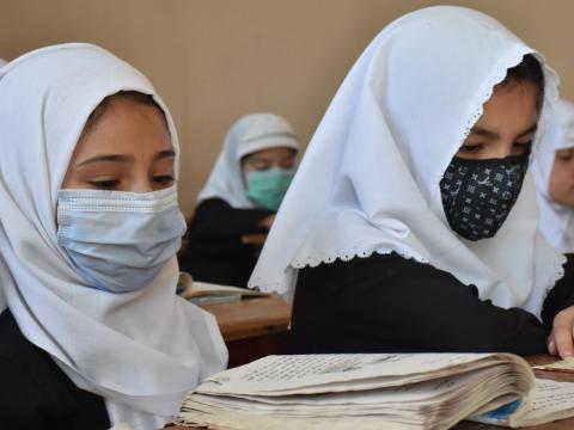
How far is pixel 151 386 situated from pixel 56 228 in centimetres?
34

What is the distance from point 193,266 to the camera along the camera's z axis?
5230 mm

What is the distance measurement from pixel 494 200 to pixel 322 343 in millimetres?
443

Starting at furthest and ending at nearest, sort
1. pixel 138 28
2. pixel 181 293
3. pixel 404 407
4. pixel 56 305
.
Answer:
pixel 138 28 → pixel 181 293 → pixel 56 305 → pixel 404 407

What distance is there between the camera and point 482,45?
2084 millimetres

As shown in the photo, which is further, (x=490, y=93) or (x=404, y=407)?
(x=490, y=93)

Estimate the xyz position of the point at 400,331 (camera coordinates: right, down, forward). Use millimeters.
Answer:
(208, 215, 1897)

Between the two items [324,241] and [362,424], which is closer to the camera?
[362,424]

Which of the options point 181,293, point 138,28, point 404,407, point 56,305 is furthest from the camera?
point 138,28

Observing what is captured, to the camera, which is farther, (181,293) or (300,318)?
(181,293)

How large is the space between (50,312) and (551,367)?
2.84ft

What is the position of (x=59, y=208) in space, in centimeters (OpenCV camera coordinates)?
(-42, -1, 188)

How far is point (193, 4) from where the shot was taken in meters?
6.10

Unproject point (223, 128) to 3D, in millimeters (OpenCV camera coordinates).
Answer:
(-388, -526, 6236)

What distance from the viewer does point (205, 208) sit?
5.54 metres

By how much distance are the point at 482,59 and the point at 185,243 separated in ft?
11.4

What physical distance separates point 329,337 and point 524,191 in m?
0.58

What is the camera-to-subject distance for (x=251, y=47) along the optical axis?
6091 millimetres

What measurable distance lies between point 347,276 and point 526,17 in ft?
12.1

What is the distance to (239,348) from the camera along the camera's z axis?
8.07ft

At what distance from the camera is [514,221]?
7.28 feet

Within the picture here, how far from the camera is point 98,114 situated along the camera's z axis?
191 centimetres

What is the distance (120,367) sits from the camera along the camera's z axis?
1873 millimetres
